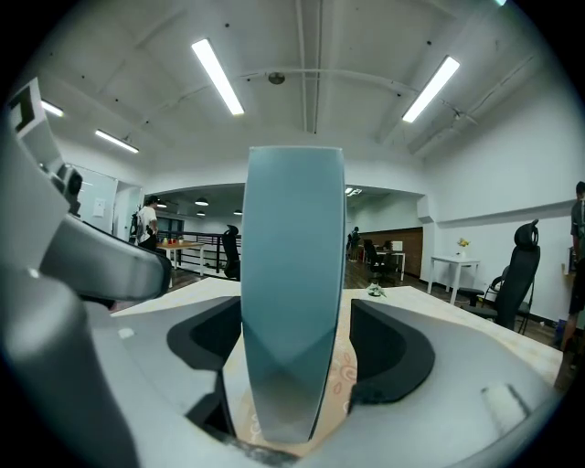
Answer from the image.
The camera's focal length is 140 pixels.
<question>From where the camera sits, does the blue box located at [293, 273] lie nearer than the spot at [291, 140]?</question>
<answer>yep</answer>
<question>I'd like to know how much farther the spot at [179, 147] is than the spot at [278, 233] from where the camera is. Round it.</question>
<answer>approximately 2.9m</answer>
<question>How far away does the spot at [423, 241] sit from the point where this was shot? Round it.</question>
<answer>approximately 2.6m</answer>
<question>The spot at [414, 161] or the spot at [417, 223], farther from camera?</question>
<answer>the spot at [417, 223]</answer>
